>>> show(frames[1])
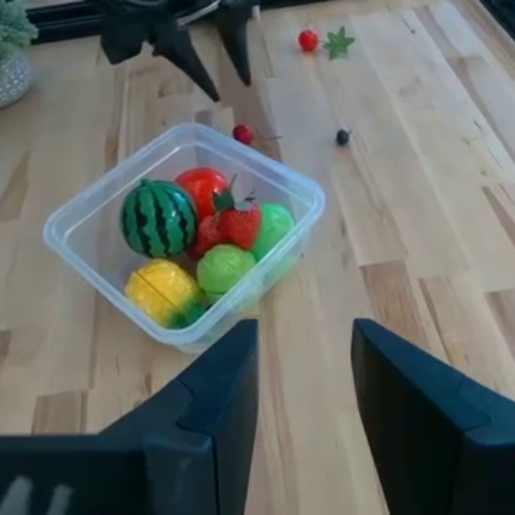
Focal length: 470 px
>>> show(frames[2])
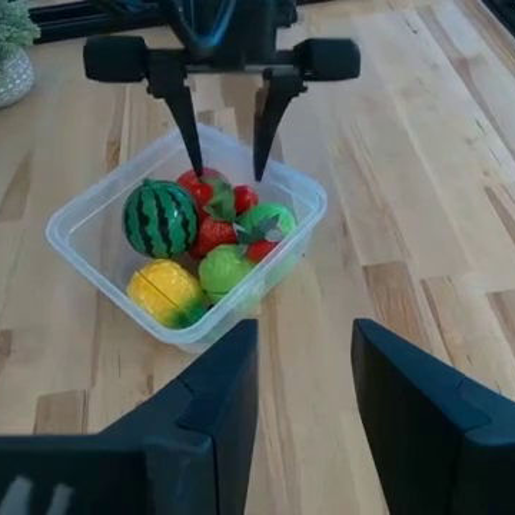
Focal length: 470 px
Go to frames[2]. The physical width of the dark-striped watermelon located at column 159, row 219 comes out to 57 millimeters.
